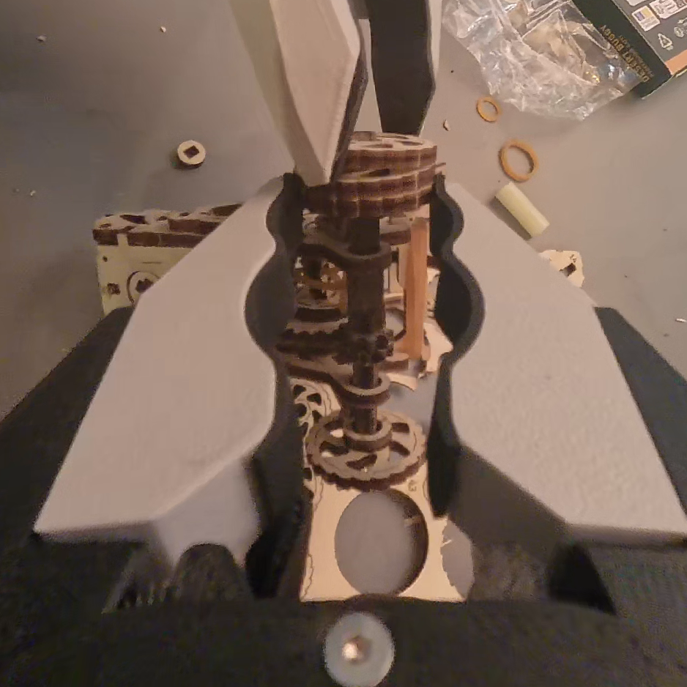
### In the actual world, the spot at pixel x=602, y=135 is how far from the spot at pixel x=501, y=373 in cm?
approx. 25.5 cm

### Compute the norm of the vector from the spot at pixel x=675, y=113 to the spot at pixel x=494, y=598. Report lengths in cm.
approx. 33.3 cm

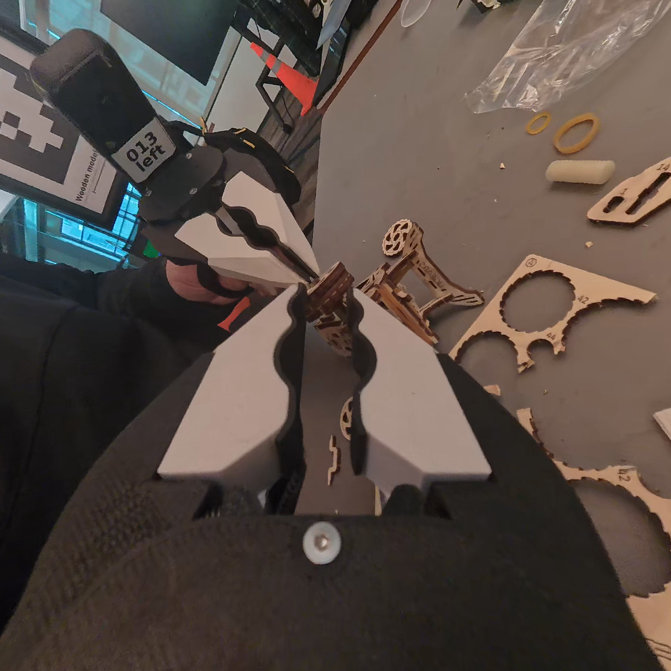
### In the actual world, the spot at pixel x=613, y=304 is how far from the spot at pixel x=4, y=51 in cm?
approx. 83.4 cm

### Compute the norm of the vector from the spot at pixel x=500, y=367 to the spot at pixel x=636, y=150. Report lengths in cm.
approx. 11.3 cm

